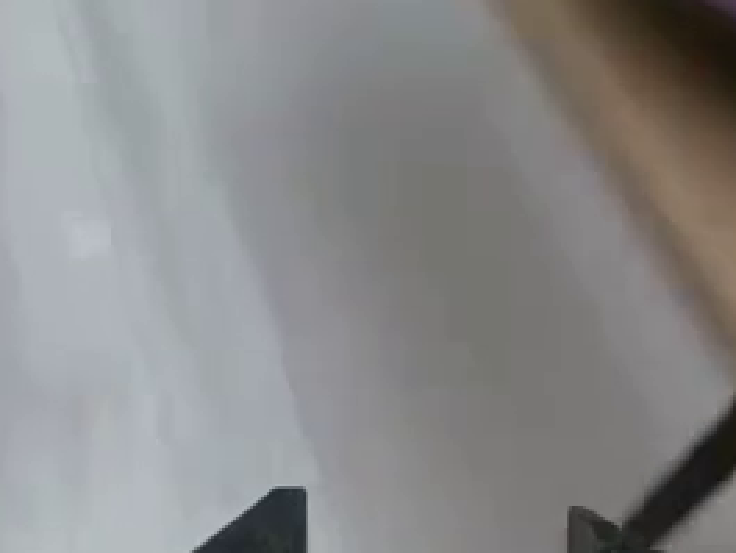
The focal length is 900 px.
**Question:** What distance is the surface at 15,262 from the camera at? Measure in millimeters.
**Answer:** around 317 millimeters

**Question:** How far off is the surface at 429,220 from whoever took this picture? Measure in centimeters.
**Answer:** around 37.2 centimeters

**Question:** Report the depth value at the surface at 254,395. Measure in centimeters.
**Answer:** around 30.5 centimeters

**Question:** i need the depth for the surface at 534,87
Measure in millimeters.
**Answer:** around 439 millimeters

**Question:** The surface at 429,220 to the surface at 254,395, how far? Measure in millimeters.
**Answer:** around 112 millimeters

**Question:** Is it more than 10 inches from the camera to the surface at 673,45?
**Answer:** no

